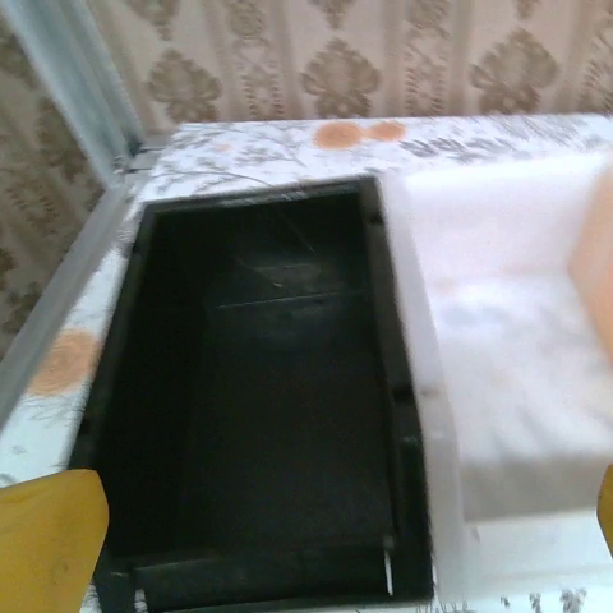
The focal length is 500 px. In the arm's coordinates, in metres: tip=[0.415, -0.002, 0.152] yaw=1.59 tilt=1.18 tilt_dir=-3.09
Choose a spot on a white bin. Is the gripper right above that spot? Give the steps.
White bin: pixel (576, 339)
Where the gripper would land: (377, 603)
Error right in the image ≈ 0.112 m
Error up in the image ≈ 0.127 m
Image right, in the arm's axes = (cos(yaw), sin(yaw)) = (cos(1.59), sin(1.59)) = (-0.019, 1.000)
Image up, in the arm's axes = (-sin(yaw), cos(yaw)) = (-1.000, -0.019)
Move = error right * image right + error up * image up = 0.112 * (-0.019, 1.000) + 0.127 * (-1.000, -0.019) = (-0.129, 0.110) m
New position = tip + move = (0.415, -0.002) + (-0.129, 0.110) = (0.286, 0.108) m
Distance to move = sqrt((-0.129)^2 + 0.110^2) = 0.170 m
Lined up (within 0.02 m)? 0.170 >= 0.02, so no
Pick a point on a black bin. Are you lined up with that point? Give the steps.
Black bin: pixel (250, 437)
Where the gripper would land: (377, 603)
Error right in the image ≈ -0.060 m
Error up in the image ≈ 0.079 m
Image right, in the arm's axes = (cos(yaw), sin(yaw)) = (cos(1.59), sin(1.59)) = (-0.019, 1.000)
Image up, in the arm's axes = (-sin(yaw), cos(yaw)) = (-1.000, -0.019)
Move = error right * image right + error up * image up = -0.060 * (-0.019, 1.000) + 0.079 * (-1.000, -0.019) = (-0.078, -0.062) m
New position = tip + move = (0.415, -0.002) + (-0.078, -0.062) = (0.337, -0.064) m
Distance to move = sqrt((-0.078)^2 + (-0.062)^2) = 0.100 m
Lined up (within 0.02 m)? 0.100 >= 0.02, so no
